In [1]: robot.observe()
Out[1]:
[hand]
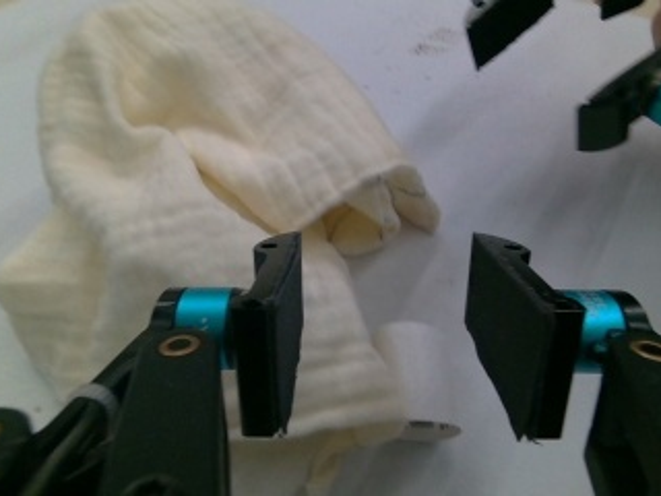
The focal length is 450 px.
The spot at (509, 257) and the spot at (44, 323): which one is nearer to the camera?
spot at (509, 257)
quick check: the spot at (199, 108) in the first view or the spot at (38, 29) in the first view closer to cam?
spot at (199, 108) in the first view
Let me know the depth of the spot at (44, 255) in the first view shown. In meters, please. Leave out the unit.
0.133
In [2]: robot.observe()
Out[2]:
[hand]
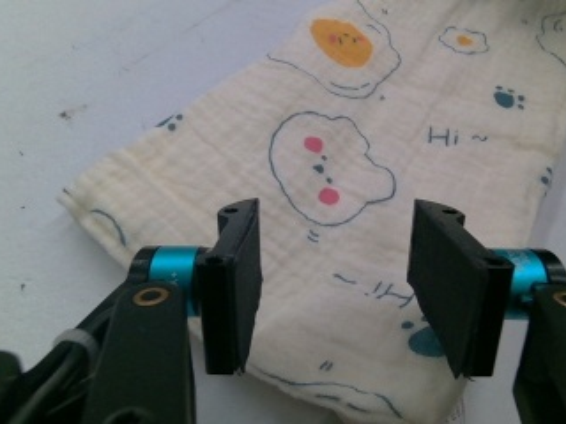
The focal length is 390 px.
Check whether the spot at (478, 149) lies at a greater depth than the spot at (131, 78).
nope
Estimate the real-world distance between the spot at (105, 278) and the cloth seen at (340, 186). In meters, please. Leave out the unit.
0.097
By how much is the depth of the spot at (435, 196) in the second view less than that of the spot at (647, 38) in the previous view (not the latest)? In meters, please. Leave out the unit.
0.174
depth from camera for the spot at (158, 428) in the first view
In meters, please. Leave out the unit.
0.052
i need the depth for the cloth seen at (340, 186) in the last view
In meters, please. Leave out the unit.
0.162
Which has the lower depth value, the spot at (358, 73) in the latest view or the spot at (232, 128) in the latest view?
spot at (232, 128) in the latest view
